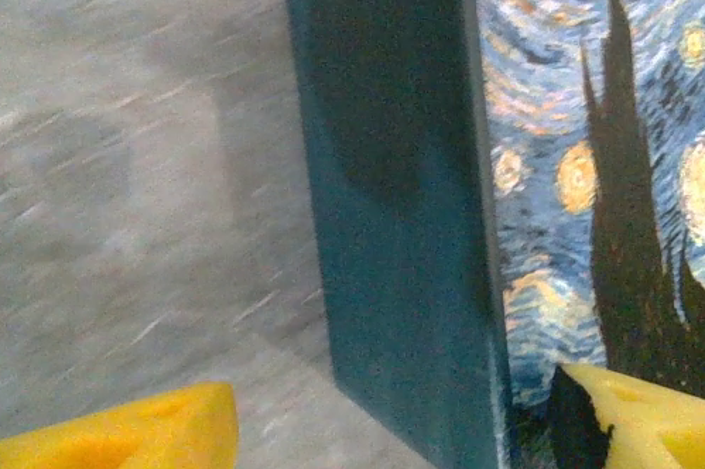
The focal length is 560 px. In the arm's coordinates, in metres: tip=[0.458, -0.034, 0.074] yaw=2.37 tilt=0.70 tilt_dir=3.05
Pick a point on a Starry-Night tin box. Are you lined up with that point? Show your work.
Starry-Night tin box: at (568, 55)
Going straight down, the gripper lands at: (268, 316)
Gap right in the picture ≈ 0.027 m
Gap up in the picture ≈ 0.057 m
Picture right, in the arm's axes = (cos(yaw), sin(yaw)) = (cos(2.37), sin(2.37)) = (-0.717, 0.697)
Picture up, in the arm's axes = (-sin(yaw), cos(yaw)) = (-0.697, -0.717)
Move = gap right × picture right + gap up × picture up = 0.027 × (-0.717, 0.697) + 0.057 × (-0.697, -0.717) = (-0.059, -0.022) m
Goal = tip + move = (0.458, -0.034) + (-0.059, -0.022) = (0.399, -0.056) m
Distance to move = √((-0.059)² + (-0.022)²) = 0.063 m
Lined up (within 0.02 m)? 0.063 ≥ 0.02, so no
